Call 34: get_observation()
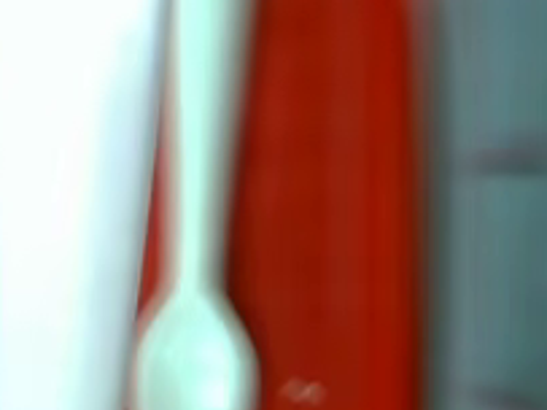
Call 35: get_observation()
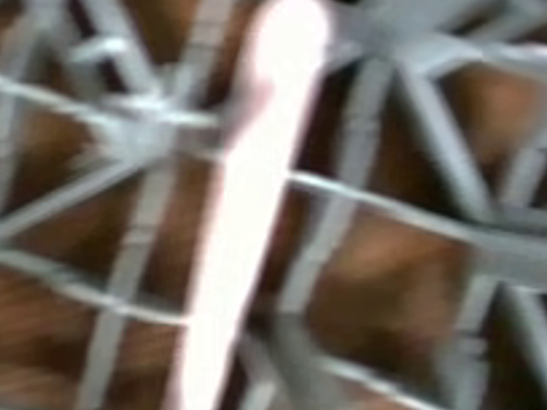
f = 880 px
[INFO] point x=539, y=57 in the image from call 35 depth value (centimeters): 21
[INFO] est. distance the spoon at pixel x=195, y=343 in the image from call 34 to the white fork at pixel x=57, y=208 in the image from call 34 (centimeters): 18
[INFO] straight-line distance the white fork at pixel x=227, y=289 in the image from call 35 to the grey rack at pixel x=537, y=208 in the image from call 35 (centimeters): 7
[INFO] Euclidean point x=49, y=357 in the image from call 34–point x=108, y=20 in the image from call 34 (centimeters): 3
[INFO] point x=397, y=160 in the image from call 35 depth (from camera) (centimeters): 21
